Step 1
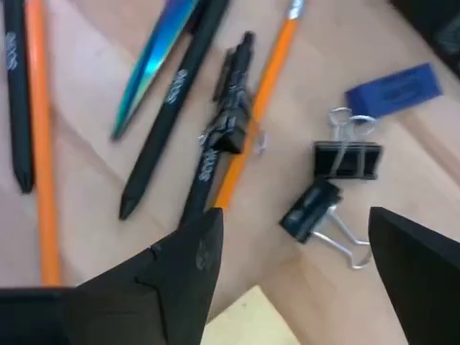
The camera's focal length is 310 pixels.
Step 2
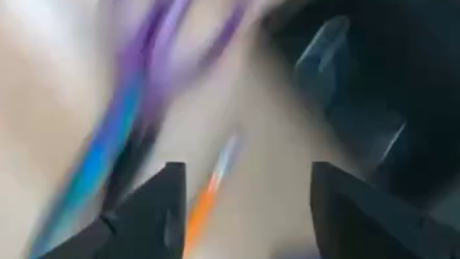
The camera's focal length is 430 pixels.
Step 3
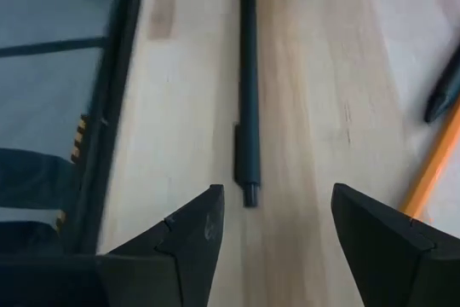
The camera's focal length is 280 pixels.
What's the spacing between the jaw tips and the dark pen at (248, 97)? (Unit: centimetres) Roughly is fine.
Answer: around 6 centimeters
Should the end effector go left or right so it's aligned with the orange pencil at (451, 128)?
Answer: right
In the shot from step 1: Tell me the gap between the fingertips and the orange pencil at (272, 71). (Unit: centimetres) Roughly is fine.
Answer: around 9 centimeters
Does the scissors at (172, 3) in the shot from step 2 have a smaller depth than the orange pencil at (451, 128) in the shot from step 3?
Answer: no
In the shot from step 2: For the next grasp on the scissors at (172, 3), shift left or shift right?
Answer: left
